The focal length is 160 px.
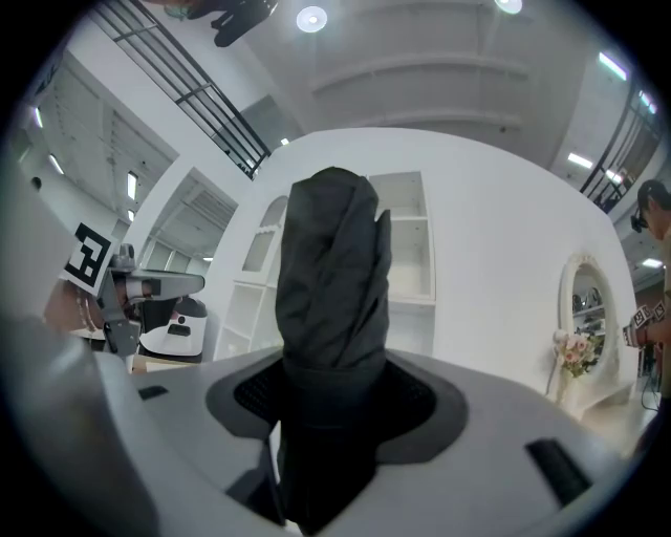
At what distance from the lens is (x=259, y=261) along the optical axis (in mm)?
785

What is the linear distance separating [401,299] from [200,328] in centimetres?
133.2

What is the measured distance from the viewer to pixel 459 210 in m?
0.72

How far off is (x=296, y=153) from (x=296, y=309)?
2.46 meters

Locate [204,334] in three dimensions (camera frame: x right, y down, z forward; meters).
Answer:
(-1.221, 0.594, 1.147)

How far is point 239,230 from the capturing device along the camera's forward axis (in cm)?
152.7

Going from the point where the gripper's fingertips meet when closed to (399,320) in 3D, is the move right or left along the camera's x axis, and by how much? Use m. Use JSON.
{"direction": "right", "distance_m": 0.289}

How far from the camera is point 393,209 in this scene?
2.958 feet

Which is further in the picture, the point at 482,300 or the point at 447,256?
the point at 447,256

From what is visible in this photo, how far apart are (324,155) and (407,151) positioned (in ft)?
2.85

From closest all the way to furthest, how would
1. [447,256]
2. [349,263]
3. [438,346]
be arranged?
1. [349,263]
2. [438,346]
3. [447,256]

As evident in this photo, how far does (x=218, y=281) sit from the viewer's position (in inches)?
52.34

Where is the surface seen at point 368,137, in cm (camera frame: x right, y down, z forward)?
(32.8, -139.0, 136.8)

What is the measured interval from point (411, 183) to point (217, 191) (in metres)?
2.30

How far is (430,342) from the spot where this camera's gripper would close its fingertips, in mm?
470

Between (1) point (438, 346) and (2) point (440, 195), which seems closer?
(1) point (438, 346)

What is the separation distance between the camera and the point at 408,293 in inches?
27.47

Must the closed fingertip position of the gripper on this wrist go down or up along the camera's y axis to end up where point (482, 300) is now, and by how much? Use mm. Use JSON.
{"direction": "down", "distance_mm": 75}

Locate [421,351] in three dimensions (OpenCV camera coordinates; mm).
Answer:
(356, 347, 577)

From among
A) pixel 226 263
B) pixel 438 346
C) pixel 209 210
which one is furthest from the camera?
pixel 209 210

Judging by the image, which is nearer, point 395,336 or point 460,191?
point 395,336

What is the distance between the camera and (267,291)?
2.333 ft

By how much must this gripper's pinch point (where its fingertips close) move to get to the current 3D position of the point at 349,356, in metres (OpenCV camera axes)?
(0.013, -0.009, -0.033)

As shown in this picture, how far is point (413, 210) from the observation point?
2.786ft

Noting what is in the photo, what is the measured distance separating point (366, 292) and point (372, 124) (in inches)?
200.50

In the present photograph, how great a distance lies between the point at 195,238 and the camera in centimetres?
358.2

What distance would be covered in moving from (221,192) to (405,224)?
7.516 ft
